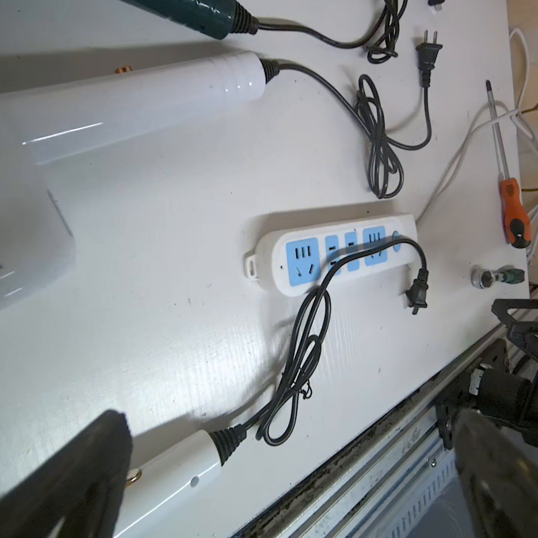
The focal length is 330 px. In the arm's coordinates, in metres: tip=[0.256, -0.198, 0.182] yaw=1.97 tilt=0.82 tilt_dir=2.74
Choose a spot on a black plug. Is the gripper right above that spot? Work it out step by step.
Black plug: pixel (420, 286)
Spot straight below the gripper: (142, 332)
Offset right in the image ~ 0.288 m
Offset up in the image ~ 0.017 m
Image right, in the arm's axes = (cos(yaw), sin(yaw)) = (cos(1.97), sin(1.97)) = (-0.389, 0.921)
Image up, in the arm's axes = (-sin(yaw), cos(yaw)) = (-0.921, -0.389)
Move = offset right * image right + offset up * image up = 0.288 * (-0.389, 0.921) + 0.017 * (-0.921, -0.389) = (-0.128, 0.259) m
New position = tip + move = (0.256, -0.198) + (-0.128, 0.259) = (0.128, 0.061) m
Length of the move = sqrt((-0.128)**2 + 0.259**2) = 0.289 m
Lined up (within 0.02 m)? 0.289 >= 0.02, so no
